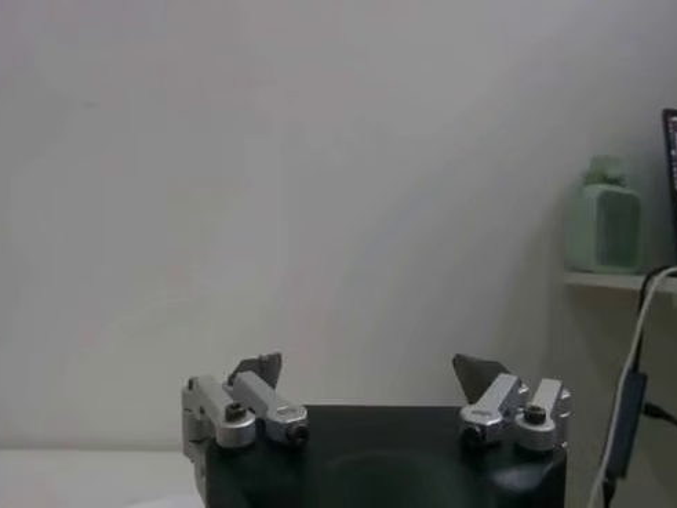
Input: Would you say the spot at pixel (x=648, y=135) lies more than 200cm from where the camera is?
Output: No
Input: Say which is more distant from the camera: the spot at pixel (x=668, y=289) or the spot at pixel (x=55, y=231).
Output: spot at pixel (x=55, y=231)
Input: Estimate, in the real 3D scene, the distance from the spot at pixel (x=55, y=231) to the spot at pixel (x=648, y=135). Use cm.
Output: 89.0
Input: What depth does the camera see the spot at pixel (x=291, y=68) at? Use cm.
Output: 64.8
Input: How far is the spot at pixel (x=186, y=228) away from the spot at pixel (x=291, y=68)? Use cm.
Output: 26.7
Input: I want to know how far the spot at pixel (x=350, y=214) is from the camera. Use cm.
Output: 65.4
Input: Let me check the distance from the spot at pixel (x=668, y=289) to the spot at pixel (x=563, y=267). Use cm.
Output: 21.1
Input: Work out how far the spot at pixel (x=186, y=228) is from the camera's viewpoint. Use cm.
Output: 62.6
